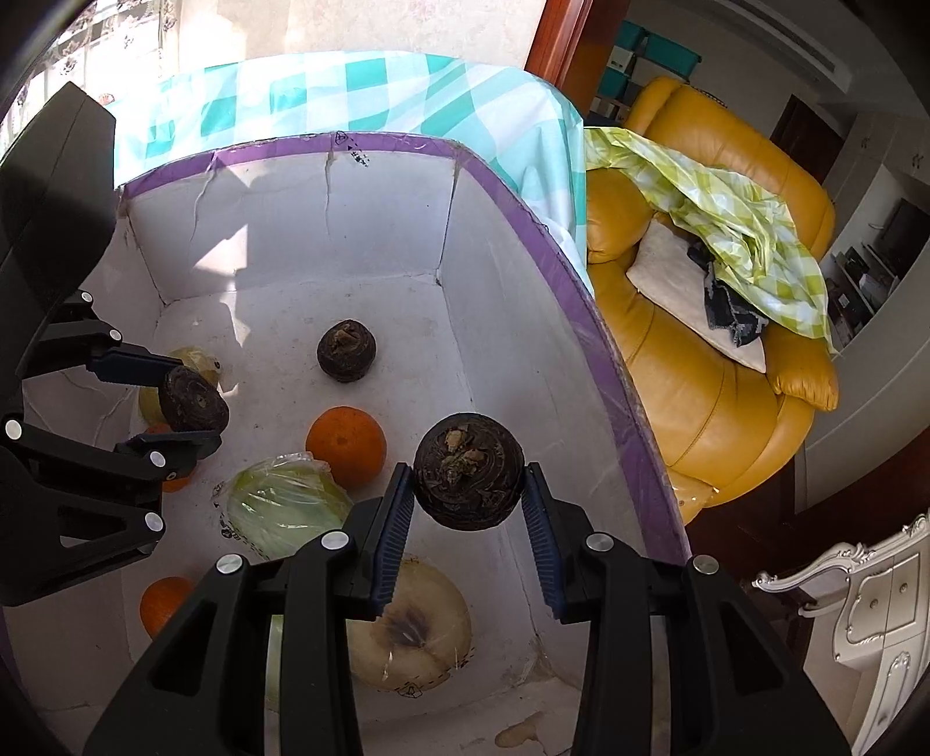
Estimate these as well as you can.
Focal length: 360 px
[request] how far is the yellow armchair at (728, 426) from the rounder dark fruit at (469, 460) in real life
Answer in millimetres. Roughly is fine. Number only.
[reply] 764
[request] Find which of the yellow armchair and the round dark fruit at (192, 402) lies farther from the camera.
[reply] yellow armchair
[request] How far into the scene is the lime-and-white checked cloth at (744, 224), counting from the camera (millimetres)? Roughly is fine. Number only.
[reply] 611
